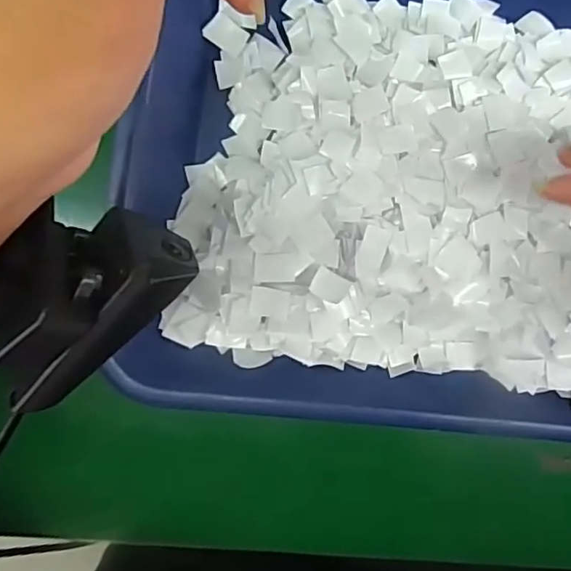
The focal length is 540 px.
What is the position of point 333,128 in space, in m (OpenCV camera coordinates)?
(0.026, -0.082, 0.279)

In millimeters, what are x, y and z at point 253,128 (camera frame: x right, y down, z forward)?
(-15, -84, 296)

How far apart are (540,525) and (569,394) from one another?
0.367 ft

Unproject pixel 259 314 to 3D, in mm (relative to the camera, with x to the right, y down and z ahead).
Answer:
(-10, 15, 294)

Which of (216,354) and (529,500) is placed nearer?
(216,354)

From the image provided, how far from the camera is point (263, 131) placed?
0.295 meters

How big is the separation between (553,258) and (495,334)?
5.3cm

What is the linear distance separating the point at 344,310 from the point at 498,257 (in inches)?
3.47

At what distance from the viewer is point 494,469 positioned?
13.75 inches

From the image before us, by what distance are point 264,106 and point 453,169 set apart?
0.107m

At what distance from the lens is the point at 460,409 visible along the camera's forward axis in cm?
29.2

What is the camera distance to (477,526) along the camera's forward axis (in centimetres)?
35.0

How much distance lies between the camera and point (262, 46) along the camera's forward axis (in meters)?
0.291

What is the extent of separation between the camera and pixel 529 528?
341 millimetres

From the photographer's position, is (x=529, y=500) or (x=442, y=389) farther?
(x=529, y=500)

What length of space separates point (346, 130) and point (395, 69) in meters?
0.045

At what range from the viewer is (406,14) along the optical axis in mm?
278

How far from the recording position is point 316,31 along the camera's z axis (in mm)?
286

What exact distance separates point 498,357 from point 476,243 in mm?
63

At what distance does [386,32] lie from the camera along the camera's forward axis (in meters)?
0.281
